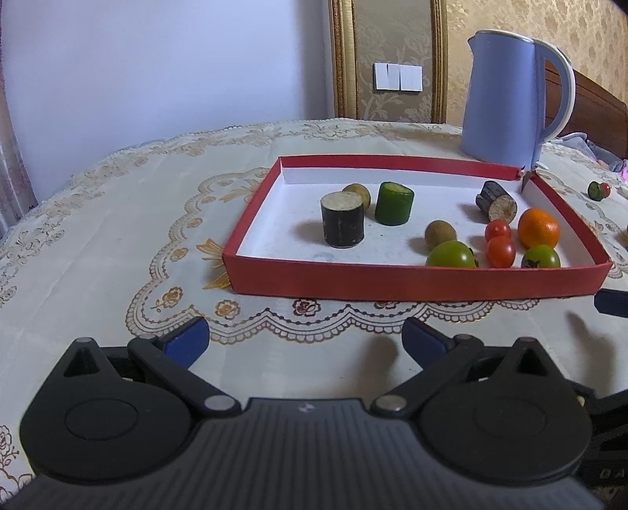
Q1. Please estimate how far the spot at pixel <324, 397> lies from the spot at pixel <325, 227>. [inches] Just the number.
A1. 5.2

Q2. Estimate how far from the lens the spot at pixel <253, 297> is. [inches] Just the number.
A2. 7.7

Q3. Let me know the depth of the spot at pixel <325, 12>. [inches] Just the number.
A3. 26.4

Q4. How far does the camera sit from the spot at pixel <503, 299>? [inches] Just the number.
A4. 6.8

